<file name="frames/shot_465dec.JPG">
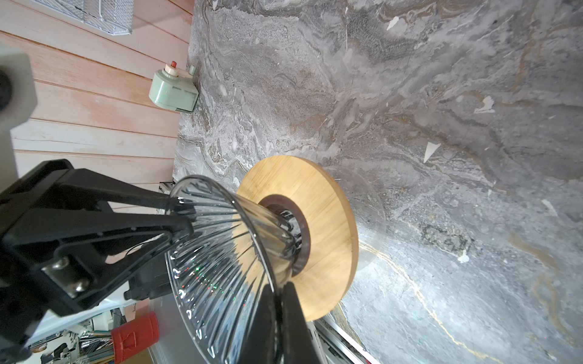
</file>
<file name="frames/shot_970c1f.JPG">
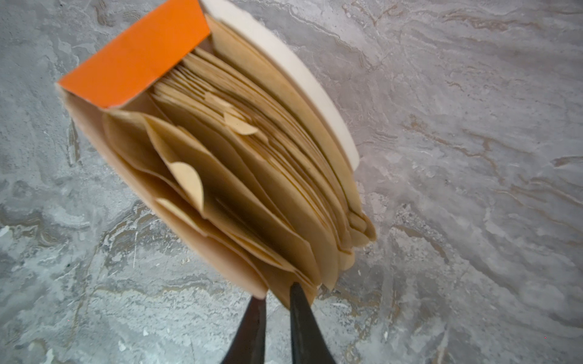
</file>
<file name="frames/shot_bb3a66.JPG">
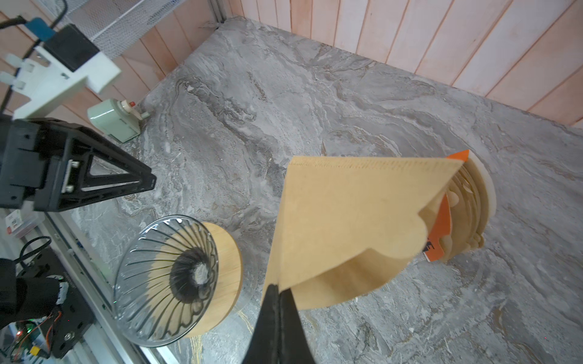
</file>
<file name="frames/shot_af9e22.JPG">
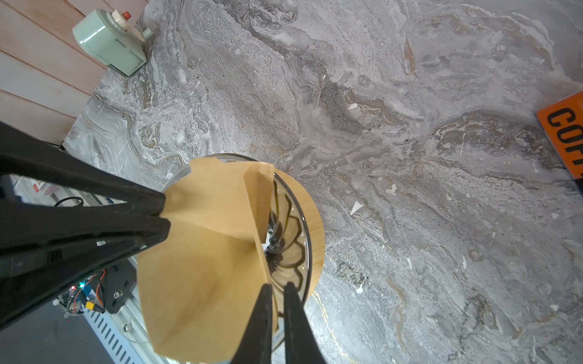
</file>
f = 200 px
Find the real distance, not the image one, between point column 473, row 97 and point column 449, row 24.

That's roughly 10.2 cm.

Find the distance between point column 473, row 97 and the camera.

Somewhere near 25.0 cm.

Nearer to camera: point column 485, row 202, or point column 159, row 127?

I'd say point column 485, row 202.

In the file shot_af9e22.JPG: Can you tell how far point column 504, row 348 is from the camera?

It's about 20.9 cm away.

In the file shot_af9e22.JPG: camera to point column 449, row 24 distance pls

27.0 cm from the camera.

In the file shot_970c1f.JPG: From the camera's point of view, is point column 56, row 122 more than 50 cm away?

Nope.

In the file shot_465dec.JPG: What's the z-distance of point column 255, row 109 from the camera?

I'd estimate 35.5 cm.

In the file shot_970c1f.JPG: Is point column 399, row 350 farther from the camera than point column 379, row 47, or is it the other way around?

Farther: point column 379, row 47

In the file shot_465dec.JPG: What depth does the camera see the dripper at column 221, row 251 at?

The dripper at column 221, row 251 sits about 15.2 cm away.

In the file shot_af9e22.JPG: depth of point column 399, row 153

26.2 cm from the camera.

